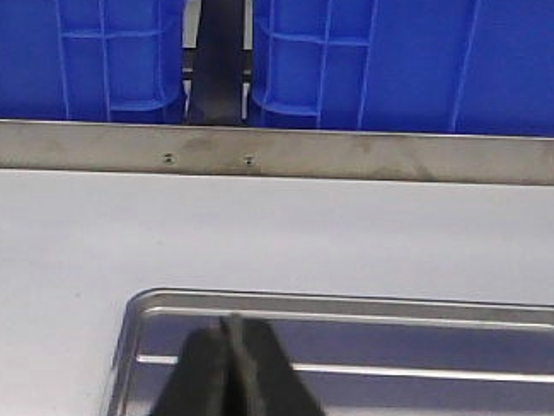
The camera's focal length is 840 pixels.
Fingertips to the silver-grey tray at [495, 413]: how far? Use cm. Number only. 30.2
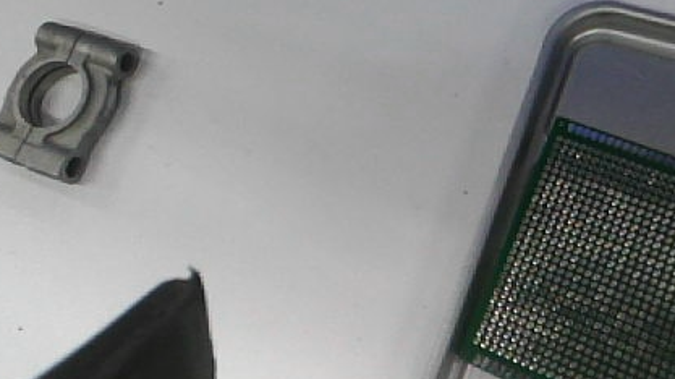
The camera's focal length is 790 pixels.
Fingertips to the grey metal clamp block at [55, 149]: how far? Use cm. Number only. 21.1
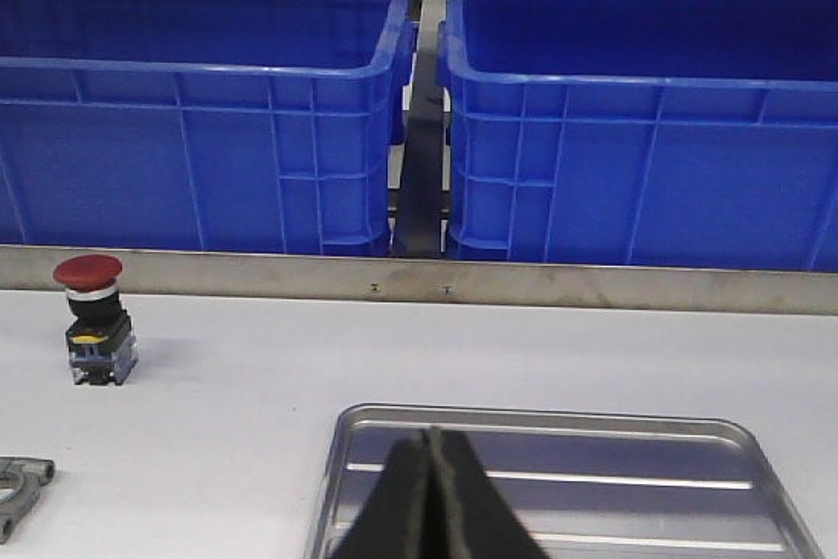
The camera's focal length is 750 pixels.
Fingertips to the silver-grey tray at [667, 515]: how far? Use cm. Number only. 30.4
